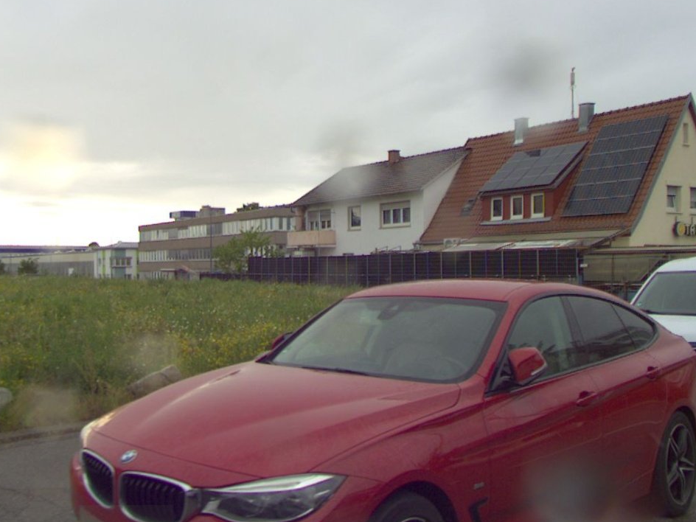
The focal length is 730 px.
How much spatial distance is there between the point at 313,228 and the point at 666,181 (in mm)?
20278

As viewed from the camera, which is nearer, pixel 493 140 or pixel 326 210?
pixel 493 140

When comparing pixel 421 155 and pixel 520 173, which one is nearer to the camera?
pixel 520 173

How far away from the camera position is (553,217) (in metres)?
35.9

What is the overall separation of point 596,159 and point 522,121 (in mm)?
6182

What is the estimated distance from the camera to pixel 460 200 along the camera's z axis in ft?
136

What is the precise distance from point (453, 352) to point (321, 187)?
46066 mm

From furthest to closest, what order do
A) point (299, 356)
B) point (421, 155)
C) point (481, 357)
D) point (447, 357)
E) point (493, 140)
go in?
point (421, 155)
point (493, 140)
point (481, 357)
point (447, 357)
point (299, 356)

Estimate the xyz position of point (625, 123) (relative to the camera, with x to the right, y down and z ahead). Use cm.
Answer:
(1247, -607, 3648)

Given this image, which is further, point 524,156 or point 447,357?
point 524,156

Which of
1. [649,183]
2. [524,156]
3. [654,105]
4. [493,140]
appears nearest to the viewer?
[649,183]

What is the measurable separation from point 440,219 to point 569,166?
7.50 metres

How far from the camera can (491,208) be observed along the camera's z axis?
4039cm

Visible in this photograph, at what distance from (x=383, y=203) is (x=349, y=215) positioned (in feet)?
10.1

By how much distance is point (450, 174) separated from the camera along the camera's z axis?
140 feet

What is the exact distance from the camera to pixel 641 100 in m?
36.8

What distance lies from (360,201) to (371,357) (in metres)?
40.8

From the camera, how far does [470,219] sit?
131 ft

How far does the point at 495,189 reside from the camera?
1513 inches

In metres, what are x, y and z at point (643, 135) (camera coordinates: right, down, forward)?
(12.78, -5.35, 35.32)

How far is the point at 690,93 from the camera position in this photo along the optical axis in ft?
116

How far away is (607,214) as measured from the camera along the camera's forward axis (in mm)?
33880

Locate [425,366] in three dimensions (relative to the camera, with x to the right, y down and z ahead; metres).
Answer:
(0.50, 0.68, 5.05)
